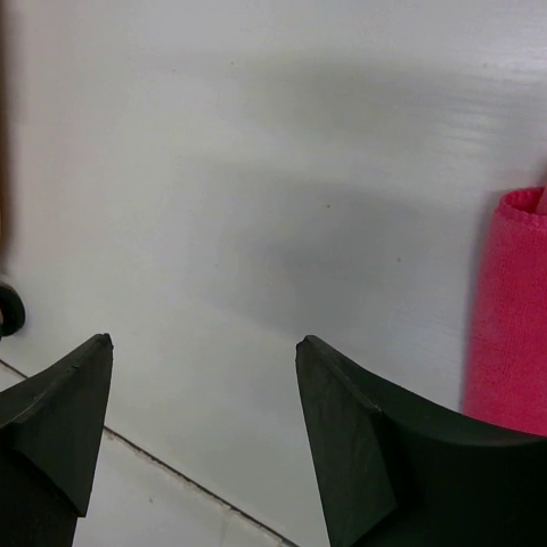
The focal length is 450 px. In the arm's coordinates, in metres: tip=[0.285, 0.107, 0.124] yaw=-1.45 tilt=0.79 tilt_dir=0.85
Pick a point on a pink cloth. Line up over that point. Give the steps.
Pink cloth: at (519, 335)
Where the gripper would land: (340, 257)
Error right in the picture ~ 0.091 m
Error up in the picture ~ -0.022 m
Picture right, in the arm's axes = (cos(yaw), sin(yaw)) = (cos(-1.45), sin(-1.45)) = (0.121, -0.993)
Picture up, in the arm's axes = (-sin(yaw), cos(yaw)) = (0.993, 0.121)
Move = error right * picture right + error up * picture up = 0.091 * (0.121, -0.993) + (-0.022) * (0.993, 0.121) = (-0.011, -0.093) m
New position = tip + move = (0.285, 0.107) + (-0.011, -0.093) = (0.274, 0.014) m
Length of the move = sqrt((-0.011)**2 + (-0.093)**2) = 0.094 m
Lined up already (within 0.02 m)? 0.094 >= 0.02, so no
